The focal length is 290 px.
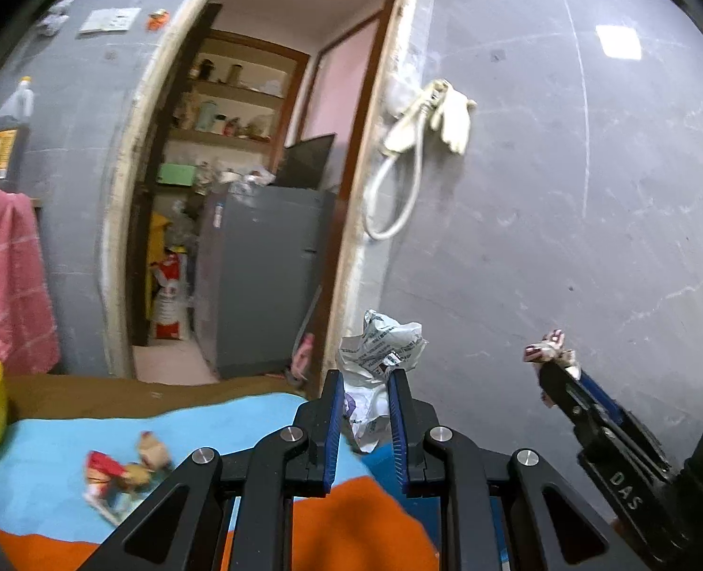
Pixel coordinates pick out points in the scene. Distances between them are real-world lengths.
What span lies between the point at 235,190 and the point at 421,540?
1104 millimetres

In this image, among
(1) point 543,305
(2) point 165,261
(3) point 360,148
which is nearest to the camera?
(1) point 543,305

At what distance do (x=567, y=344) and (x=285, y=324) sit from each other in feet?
3.540

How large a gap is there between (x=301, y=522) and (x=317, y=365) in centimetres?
90.5

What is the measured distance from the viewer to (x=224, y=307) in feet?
3.507

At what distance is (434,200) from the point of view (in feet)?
2.673

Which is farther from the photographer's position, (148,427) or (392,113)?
(392,113)

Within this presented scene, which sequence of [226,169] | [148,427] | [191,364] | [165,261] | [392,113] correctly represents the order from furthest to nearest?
[226,169] > [165,261] > [191,364] > [392,113] > [148,427]

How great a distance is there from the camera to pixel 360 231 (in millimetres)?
911

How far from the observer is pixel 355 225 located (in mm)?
910

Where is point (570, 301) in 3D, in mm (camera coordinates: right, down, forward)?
(465, 25, 488)

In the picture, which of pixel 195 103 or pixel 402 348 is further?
pixel 195 103

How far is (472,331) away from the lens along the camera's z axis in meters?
0.695

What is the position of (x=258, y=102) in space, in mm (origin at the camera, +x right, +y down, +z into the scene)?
(-675, -1330, 1714)

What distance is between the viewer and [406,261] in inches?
35.60

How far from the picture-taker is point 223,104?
62.53 inches

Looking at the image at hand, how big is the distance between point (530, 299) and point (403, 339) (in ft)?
1.959

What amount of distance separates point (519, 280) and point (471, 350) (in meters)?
0.220

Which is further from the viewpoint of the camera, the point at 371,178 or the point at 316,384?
the point at 316,384

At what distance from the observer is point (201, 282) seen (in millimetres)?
1267

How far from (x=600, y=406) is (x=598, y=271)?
0.523 metres

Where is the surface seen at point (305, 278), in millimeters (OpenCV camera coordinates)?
(-201, -30, 1260)

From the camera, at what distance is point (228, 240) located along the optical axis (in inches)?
40.04
